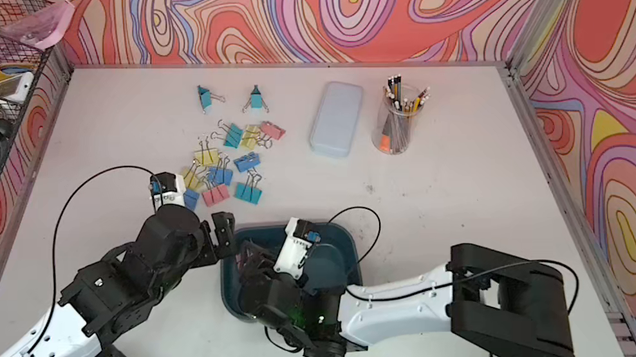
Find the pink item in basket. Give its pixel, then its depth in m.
(42, 28), 0.786 m
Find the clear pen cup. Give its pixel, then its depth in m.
(400, 106), 0.933 m
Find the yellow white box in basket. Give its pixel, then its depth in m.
(14, 83), 0.752 m
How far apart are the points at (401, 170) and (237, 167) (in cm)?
36.1
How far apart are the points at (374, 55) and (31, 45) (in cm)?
82.3
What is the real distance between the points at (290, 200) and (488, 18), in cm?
67.5
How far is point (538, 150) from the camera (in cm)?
108.7
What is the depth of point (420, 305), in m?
0.511
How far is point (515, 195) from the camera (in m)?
0.994
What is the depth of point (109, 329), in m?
0.509
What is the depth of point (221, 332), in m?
0.821
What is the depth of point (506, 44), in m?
1.234
